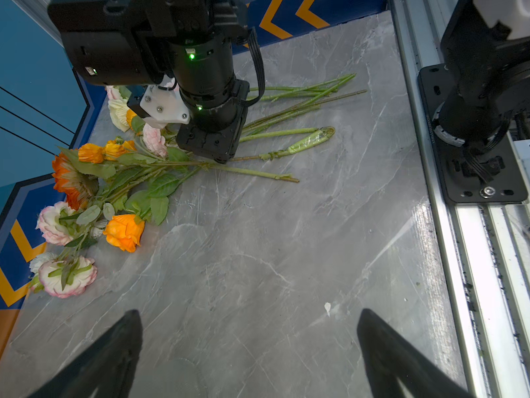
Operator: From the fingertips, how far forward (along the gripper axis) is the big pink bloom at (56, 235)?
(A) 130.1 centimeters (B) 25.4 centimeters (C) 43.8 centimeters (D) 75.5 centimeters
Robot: (B)
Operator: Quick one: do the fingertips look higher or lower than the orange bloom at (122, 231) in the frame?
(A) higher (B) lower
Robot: (B)
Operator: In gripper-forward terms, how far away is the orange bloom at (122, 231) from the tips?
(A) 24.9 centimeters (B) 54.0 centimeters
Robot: (A)
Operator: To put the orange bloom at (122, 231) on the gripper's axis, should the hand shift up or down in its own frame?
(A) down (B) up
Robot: (A)
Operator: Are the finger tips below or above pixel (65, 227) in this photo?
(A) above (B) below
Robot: (B)
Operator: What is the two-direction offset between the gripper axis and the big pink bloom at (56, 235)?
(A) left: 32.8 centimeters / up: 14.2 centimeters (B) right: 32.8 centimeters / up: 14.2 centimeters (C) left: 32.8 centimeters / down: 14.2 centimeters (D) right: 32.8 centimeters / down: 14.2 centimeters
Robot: (C)
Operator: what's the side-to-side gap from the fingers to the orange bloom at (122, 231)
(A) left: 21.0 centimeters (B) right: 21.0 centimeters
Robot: (A)
